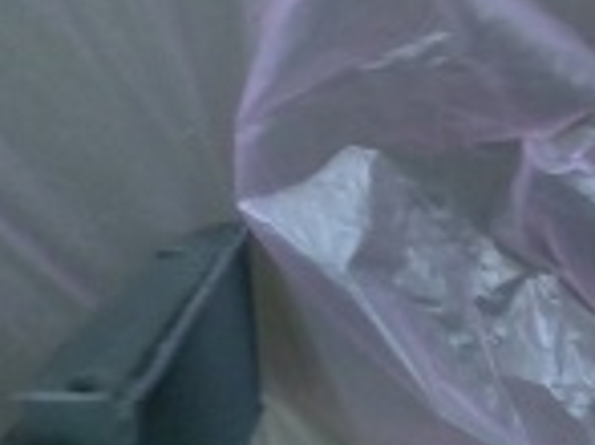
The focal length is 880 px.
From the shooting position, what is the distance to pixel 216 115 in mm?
114

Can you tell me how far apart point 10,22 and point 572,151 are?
2.85 inches

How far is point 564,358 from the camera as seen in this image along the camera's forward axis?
102 millimetres

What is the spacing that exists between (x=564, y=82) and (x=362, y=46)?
2.4 centimetres

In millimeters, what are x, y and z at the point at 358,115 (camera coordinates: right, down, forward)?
(8, -13, 106)

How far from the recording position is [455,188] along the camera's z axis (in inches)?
4.28

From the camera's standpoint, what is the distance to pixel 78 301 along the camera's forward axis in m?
0.124

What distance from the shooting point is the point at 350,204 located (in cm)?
10.6

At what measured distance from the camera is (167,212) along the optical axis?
119 millimetres

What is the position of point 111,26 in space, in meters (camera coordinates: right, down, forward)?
(-0.023, -0.025, 0.115)

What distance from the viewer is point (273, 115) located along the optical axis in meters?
0.107

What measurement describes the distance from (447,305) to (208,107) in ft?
0.127

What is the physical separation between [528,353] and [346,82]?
39 mm

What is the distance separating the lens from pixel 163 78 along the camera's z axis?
0.115 metres

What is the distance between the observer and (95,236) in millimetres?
122

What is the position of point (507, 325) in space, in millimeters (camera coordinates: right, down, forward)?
(25, 12, 104)
